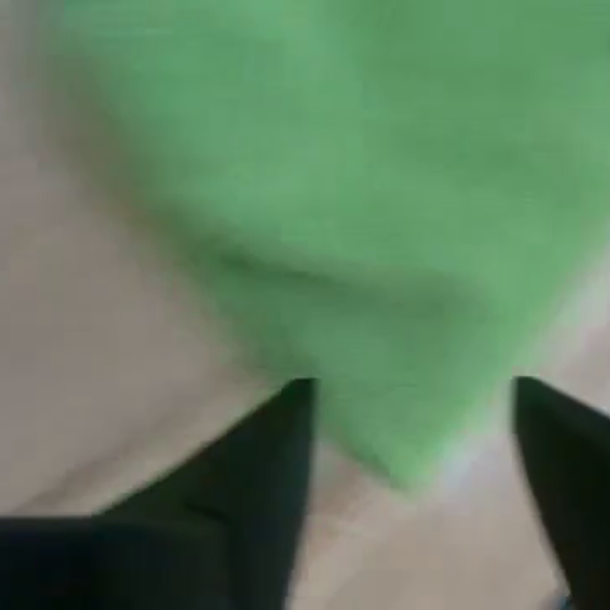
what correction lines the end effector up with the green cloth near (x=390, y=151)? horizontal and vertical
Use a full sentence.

Lining up the fingers on the green cloth near (x=390, y=151) means moving them 0.004 meters left and 0.044 meters up.

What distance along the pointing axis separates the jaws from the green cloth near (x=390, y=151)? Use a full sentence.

The gripper's remaining advance to be level with the green cloth near (x=390, y=151) is 0.071 meters.

